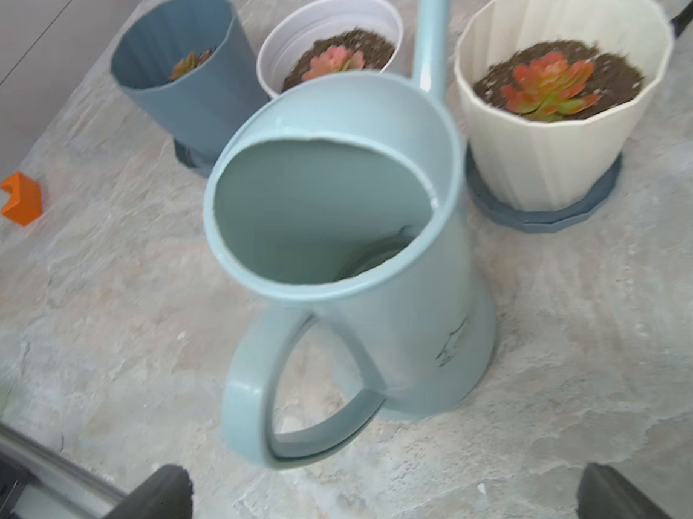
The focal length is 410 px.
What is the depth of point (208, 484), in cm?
33.6
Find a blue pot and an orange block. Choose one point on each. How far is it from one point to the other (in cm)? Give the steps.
Blue pot: pixel (200, 105), depth ≈ 40.6 cm
Orange block: pixel (22, 208), depth ≈ 52.3 cm
Offset in the image plane ≈ 29.3 cm
Depth offset = 52.3 - 40.6 = 11.7 cm
Total distance = √(offset in the image plane² + depth offset²) = √(29.3² + 11.7²) = 31.5 cm
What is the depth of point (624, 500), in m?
0.078
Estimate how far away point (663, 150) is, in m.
0.369
